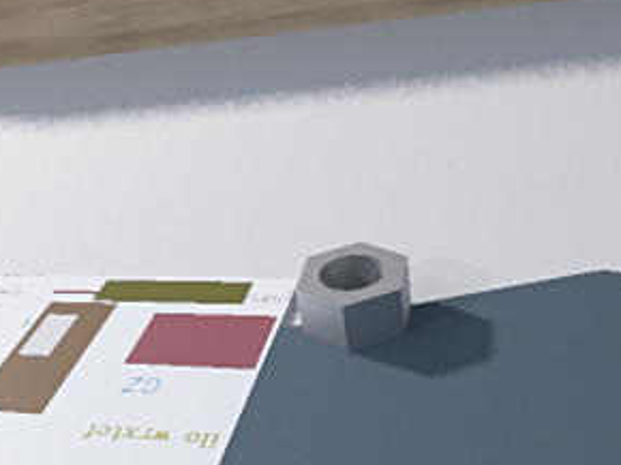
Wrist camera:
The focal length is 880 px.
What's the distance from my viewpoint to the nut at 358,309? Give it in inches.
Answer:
Around 12.2 inches.
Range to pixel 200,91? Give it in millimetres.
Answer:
Around 590 millimetres.
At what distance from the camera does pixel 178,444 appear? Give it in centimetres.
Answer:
Around 28.5 centimetres.
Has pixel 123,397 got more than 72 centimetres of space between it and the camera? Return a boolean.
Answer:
False
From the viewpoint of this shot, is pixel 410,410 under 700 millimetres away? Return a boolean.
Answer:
True
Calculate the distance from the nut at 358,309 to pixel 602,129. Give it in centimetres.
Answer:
Around 20.9 centimetres.
